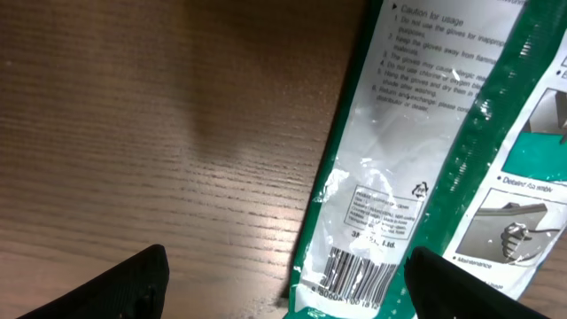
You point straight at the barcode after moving 4.0cm right and 5.6cm down.
